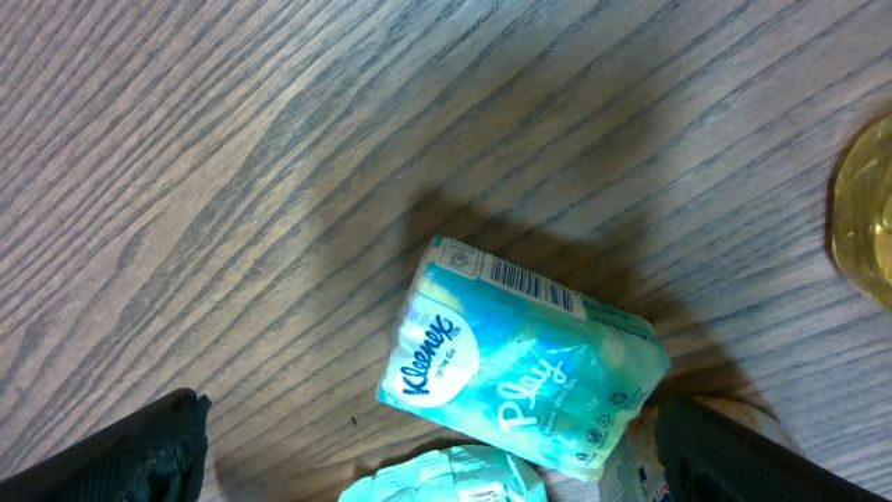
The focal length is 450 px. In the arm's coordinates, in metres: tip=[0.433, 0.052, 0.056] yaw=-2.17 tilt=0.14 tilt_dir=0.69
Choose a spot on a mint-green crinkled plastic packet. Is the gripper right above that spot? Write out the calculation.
Mint-green crinkled plastic packet: pixel (524, 364)
Where the gripper would land: (458, 327)
Gap right in the picture: about 0.019 m
Gap up in the picture: about -0.010 m
Picture right, in the arm's axes = (cos(yaw), sin(yaw)) = (cos(-2.17), sin(-2.17)) = (-0.564, -0.826)
Picture up, in the arm's axes = (-sin(yaw), cos(yaw)) = (0.826, -0.564)
Move = gap right * picture right + gap up * picture up = 0.019 * (-0.564, -0.826) + (-0.010) * (0.826, -0.564) = (-0.019, -0.010) m
Target = tip + move = (0.433, 0.052) + (-0.019, -0.010) = (0.414, 0.042) m
Distance to move = sqrt((-0.019)^2 + (-0.010)^2) = 0.021 m
Lined up (within 0.02 m)? 0.021 >= 0.02, so no
